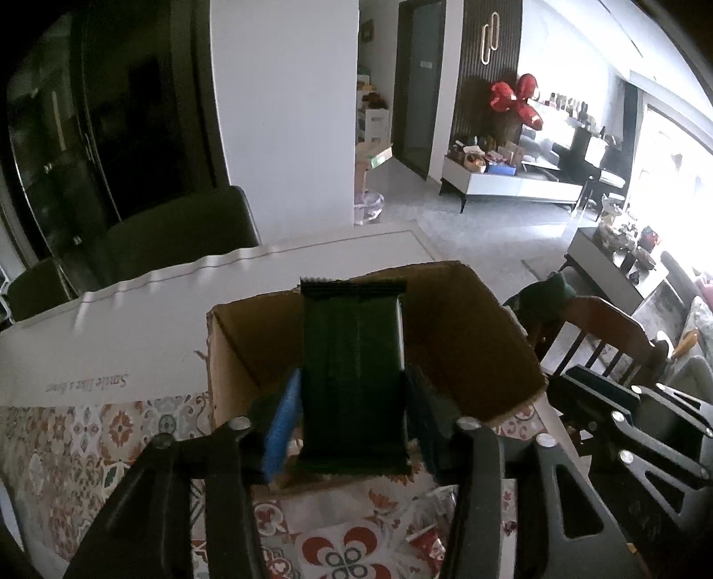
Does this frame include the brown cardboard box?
yes

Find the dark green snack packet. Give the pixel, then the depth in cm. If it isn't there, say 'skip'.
column 354, row 370, 11.6 centimetres

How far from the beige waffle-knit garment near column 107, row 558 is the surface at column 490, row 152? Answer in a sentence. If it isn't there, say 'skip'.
skip

